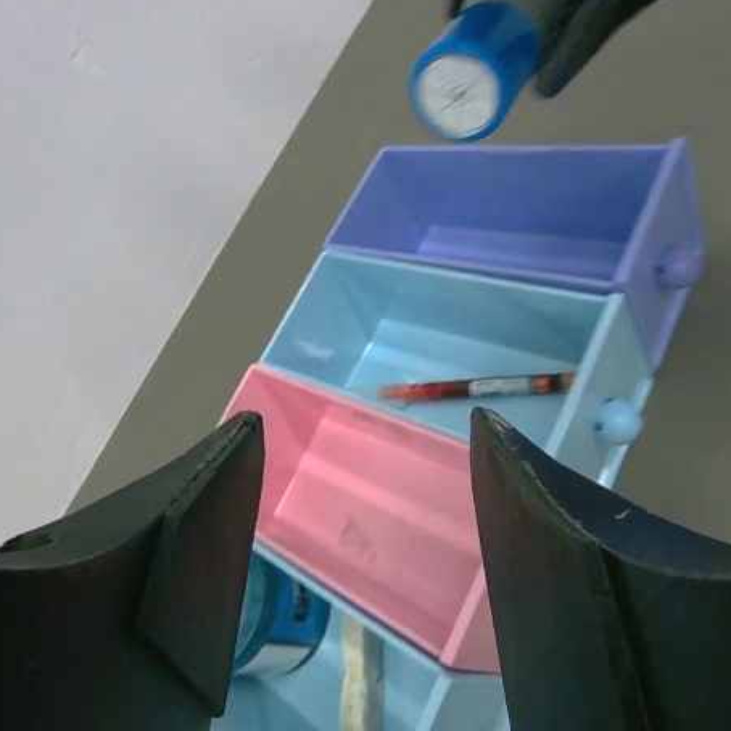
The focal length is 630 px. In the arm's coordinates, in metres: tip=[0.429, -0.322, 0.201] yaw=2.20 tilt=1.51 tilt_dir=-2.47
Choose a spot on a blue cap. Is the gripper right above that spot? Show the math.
Blue cap: at (485, 55)
Where the gripper would land: (582, 592)
Offset right in the picture ≈ 0.051 m (measured in the arm's xy plane; from this camera angle, the point appears left of the landing spot)
Offset up in the picture ≈ 0.077 m
Picture right, in the arm's axes = (cos(yaw), sin(yaw)) = (cos(2.20), sin(2.20)) = (-0.589, 0.808)
Picture up, in the arm's axes = (-sin(yaw), cos(yaw)) = (-0.808, -0.589)
Move = offset right · picture right + offset up · picture up = 0.051 · (-0.589, 0.808) + 0.077 · (-0.808, -0.589) = (-0.092, -0.004) m
Target = tip + move = (0.429, -0.322) + (-0.092, -0.004) = (0.337, -0.326) m
Length of the move = √((-0.092)² + (-0.004)²) = 0.092 m
Lined up (within 0.02 m)? 0.092 ≥ 0.02, so no
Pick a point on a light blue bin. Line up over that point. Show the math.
Light blue bin: at (371, 324)
Where the gripper would land: (582, 592)
Offset right in the picture ≈ -0.092 m
Offset up in the picture ≈ 0.167 m
Picture right, in the arm's axes = (cos(yaw), sin(yaw)) = (cos(2.20), sin(2.20)) = (-0.589, 0.808)
Picture up, in the arm's axes = (-sin(yaw), cos(yaw)) = (-0.808, -0.589)
Move = offset right · picture right + offset up · picture up = -0.092 · (-0.589, 0.808) + 0.167 · (-0.808, -0.589) = (-0.081, -0.173) m
Target = tip + move = (0.429, -0.322) + (-0.081, -0.173) = (0.348, -0.495) m
Length of the move = √((-0.081)² + (-0.173)²) = 0.191 m
Already lined up (within 0.02 m)? 0.191 ≥ 0.02, so no
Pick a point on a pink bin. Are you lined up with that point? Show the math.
Pink bin: at (367, 490)
Where the gripper would land: (582, 592)
Offset right in the picture ≈ -0.103 m
Offset up in the picture ≈ 0.066 m
Picture right, in the arm's axes = (cos(yaw), sin(yaw)) = (cos(2.20), sin(2.20)) = (-0.589, 0.808)
Picture up, in the arm's axes = (-sin(yaw), cos(yaw)) = (-0.808, -0.589)
Move = offset right · picture right + offset up · picture up = -0.103 · (-0.589, 0.808) + 0.066 · (-0.808, -0.589) = (0.007, -0.122) m
Target = tip + move = (0.429, -0.322) + (0.007, -0.122) = (0.436, -0.444) m
Length of the move = √(0.007² + (-0.122)²) = 0.122 m
Lined up (within 0.02 m)? 0.122 ≥ 0.02, so no
